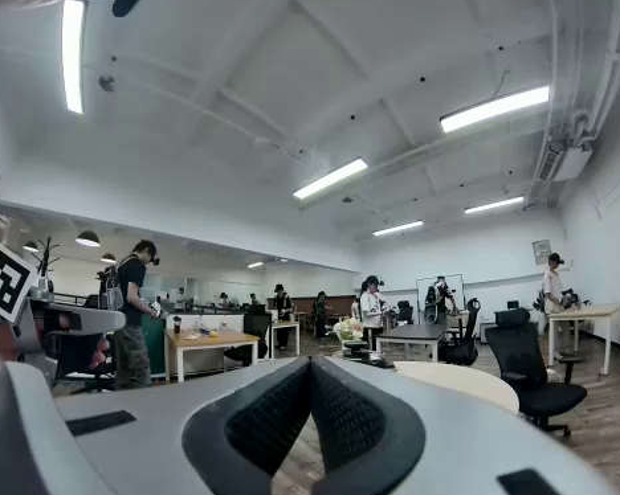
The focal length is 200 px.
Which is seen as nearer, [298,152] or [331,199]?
[298,152]

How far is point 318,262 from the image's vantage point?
16.774 feet

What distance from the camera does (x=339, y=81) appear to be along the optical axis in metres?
2.19

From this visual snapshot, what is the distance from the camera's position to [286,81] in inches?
87.85

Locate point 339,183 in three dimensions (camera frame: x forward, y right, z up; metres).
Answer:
(4.037, 0.615, 1.339)

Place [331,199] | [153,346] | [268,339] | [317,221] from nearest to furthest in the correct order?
[153,346] → [268,339] → [331,199] → [317,221]

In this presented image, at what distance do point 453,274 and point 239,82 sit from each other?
19.782 ft

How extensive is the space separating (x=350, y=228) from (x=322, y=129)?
10.961ft

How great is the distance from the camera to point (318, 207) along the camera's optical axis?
17.025 ft

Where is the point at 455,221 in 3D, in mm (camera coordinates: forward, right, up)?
(4537, 3785, 718)

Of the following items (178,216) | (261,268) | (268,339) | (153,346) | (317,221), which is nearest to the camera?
(153,346)

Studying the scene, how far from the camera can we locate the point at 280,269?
22.188 ft

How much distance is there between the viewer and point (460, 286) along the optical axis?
4335mm

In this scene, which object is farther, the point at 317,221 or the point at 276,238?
the point at 317,221

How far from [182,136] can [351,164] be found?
9.366 feet

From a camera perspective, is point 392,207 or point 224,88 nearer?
point 224,88

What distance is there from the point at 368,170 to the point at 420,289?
11.721 feet

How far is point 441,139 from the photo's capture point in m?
2.58

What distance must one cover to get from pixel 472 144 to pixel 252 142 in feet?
11.70

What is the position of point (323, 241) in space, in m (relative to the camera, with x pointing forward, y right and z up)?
(5.447, 0.381, 0.166)

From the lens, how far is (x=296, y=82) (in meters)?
2.25

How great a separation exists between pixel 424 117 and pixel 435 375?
3.26 m

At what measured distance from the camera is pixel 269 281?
256.27 inches
